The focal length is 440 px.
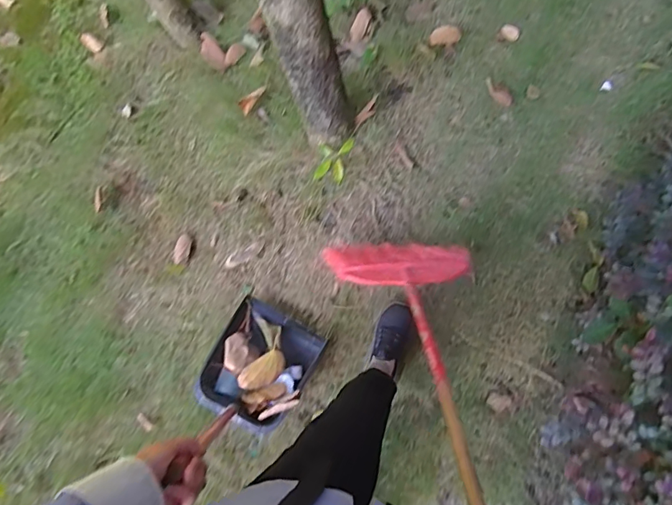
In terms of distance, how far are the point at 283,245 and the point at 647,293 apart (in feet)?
2.853

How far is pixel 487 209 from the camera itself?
1253 millimetres

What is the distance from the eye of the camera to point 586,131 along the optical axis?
4.332 feet

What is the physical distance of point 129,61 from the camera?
141.6cm

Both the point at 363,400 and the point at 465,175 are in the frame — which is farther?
the point at 465,175

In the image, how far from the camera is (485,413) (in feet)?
3.874

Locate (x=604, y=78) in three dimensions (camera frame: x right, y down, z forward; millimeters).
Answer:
(914, -591, 1408)

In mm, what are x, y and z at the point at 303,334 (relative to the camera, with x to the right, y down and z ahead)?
(-82, 210, 1171)

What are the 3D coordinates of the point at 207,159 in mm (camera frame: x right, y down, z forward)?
(-368, -273, 1283)

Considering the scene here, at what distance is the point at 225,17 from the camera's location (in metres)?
1.389

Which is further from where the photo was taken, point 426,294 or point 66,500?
point 426,294

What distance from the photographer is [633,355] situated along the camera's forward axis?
81.4cm

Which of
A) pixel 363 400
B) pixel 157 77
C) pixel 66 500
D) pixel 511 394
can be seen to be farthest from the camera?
pixel 157 77

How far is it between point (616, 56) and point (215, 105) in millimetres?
1347

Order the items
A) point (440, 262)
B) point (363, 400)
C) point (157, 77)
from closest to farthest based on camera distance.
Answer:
point (363, 400)
point (440, 262)
point (157, 77)

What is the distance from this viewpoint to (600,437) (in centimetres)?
80.3

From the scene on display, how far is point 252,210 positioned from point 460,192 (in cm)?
60.4

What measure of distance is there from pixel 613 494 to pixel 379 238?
759 millimetres

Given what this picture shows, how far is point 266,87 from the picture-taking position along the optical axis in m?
1.295

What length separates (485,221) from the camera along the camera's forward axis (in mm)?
1249

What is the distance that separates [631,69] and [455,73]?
24.47 inches

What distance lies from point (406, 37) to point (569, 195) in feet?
2.311
